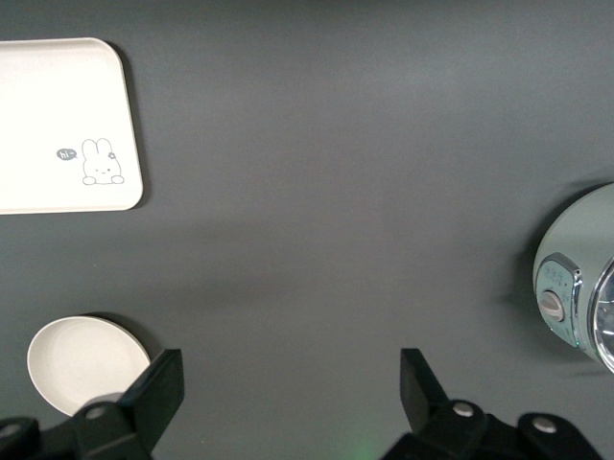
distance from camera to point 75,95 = 19.1 inches.
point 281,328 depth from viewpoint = 23.0 inches.
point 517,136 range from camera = 19.2 inches.
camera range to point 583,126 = 19.0 inches.
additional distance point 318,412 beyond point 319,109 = 5.8 inches.
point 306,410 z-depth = 24.8 inches.
